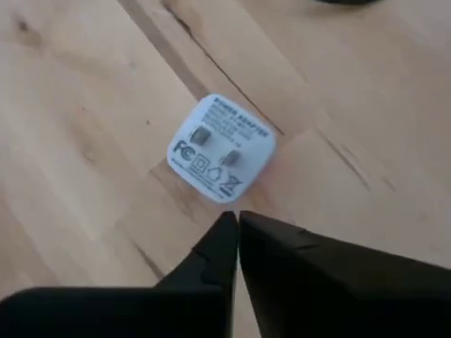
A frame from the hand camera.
My fingers reach the adapter at 223,160 once I move 0cm to the left, 1cm up and 4cm forward.
